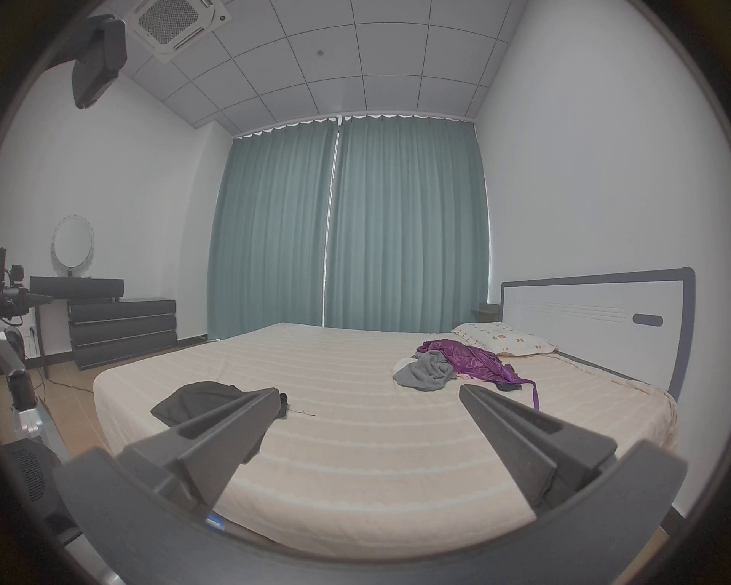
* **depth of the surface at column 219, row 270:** 2123mm
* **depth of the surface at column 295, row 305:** 2026mm
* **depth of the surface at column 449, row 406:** 506mm
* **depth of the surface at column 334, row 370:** 763mm
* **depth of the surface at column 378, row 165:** 1909mm
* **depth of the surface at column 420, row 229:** 1877mm
